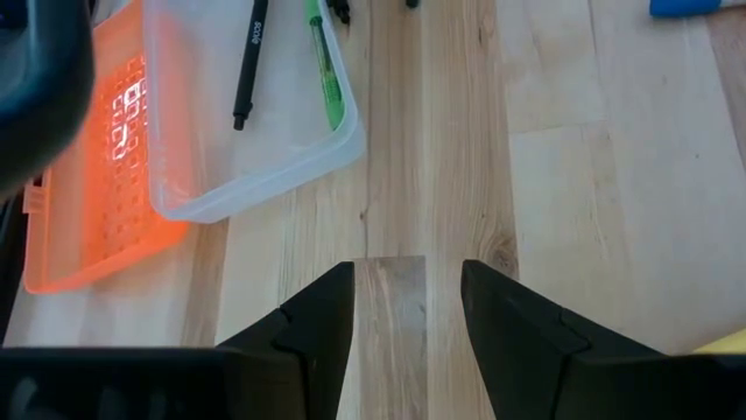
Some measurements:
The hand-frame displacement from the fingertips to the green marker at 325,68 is 42 mm to the left, 60 mm up and 158 mm forward.
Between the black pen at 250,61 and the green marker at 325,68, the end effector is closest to the green marker.
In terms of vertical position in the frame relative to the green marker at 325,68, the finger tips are further down.
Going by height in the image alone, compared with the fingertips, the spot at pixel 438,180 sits higher.
